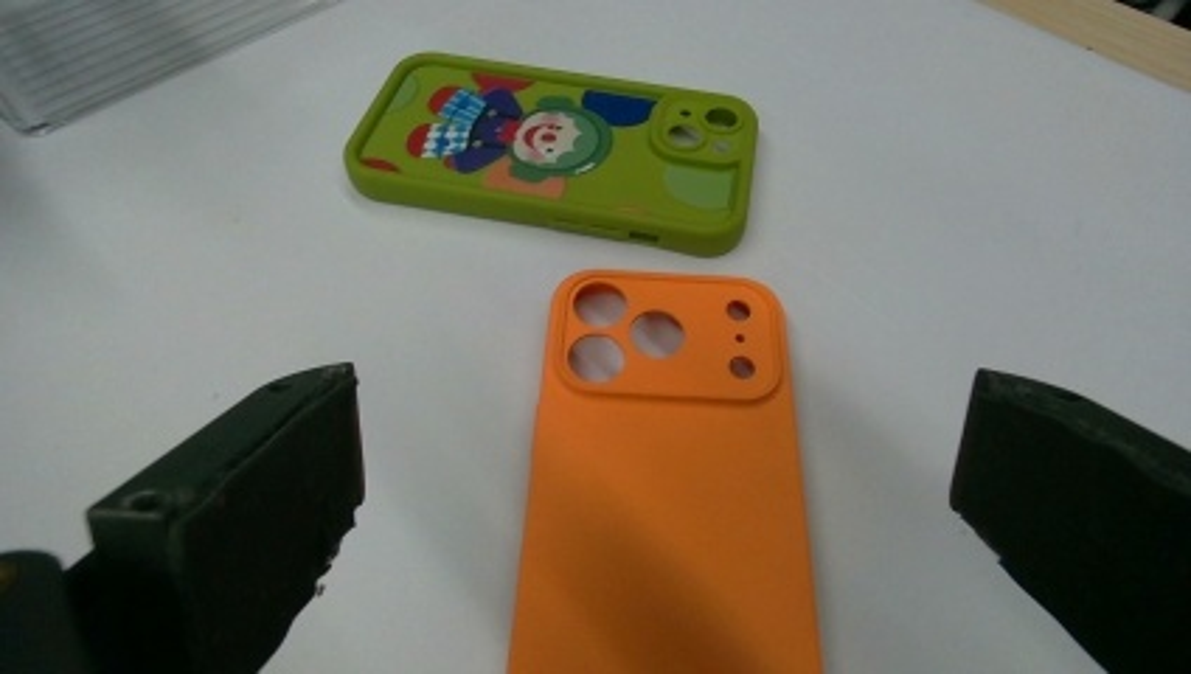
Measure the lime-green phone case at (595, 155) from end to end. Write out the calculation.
Physical size ≈ 14.8 cm
Edge pixels: (366, 117), (748, 181)
Size in pixels = √((748 − 366)² + (181 − 117)²) = 387 px
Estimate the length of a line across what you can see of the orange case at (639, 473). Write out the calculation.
Physical size ≈ 7.3 cm
Edge pixels: (532, 473), (799, 473)
Size in pixels = 799 − 532 = 267 px
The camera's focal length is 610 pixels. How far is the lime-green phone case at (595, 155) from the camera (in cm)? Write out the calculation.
Distance = focal length × physical size ÷ size in pixels = 610 × 14.8 ÷ 387 = 23.3 cm
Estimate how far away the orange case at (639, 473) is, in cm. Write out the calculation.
Distance = focal length × physical size ÷ size in pixels = 610 × 7.3 ÷ 267 = 16.7 cm
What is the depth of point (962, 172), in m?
0.240
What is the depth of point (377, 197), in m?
0.230
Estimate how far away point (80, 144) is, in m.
0.250
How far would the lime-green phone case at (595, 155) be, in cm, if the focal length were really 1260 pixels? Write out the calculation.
Distance = focal length × physical size ÷ size in pixels = 1260 × 14.8 ÷ 387 = 48.2 cm
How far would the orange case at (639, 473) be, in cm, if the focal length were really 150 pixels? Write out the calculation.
Distance = focal length × physical size ÷ size in pixels = 150 × 7.3 ÷ 267 = 4.1 cm
